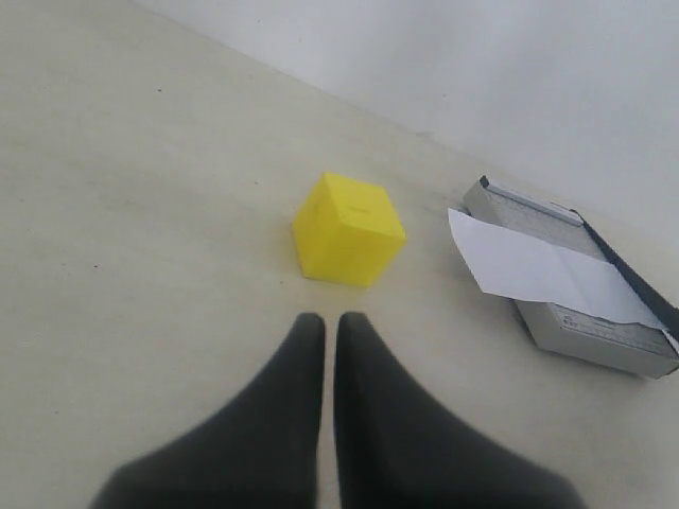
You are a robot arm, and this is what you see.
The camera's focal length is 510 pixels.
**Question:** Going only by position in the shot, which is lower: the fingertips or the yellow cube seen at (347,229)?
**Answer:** the fingertips

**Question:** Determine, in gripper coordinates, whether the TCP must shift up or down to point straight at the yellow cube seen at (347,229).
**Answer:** down

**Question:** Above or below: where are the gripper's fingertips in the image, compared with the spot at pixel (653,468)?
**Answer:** above

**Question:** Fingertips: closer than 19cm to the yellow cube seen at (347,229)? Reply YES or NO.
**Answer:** NO

